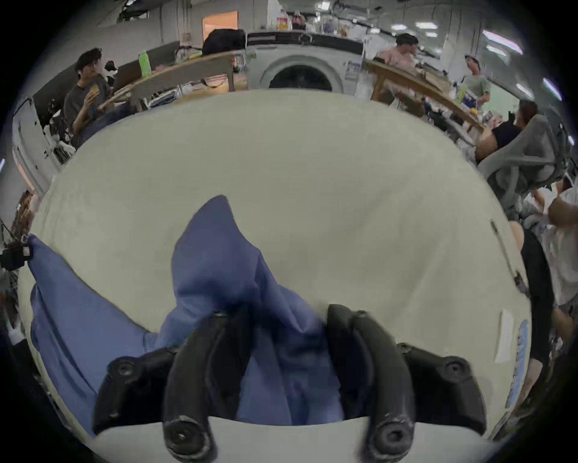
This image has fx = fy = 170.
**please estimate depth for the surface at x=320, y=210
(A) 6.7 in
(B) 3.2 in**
(A) 6.7 in

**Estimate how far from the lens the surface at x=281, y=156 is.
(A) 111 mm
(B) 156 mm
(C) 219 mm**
(C) 219 mm

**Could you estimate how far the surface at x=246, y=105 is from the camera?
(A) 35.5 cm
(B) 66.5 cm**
(A) 35.5 cm

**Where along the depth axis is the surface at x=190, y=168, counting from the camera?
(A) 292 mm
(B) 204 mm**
(B) 204 mm

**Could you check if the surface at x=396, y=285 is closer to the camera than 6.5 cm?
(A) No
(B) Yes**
(A) No

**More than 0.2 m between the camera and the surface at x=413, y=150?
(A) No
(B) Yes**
(B) Yes

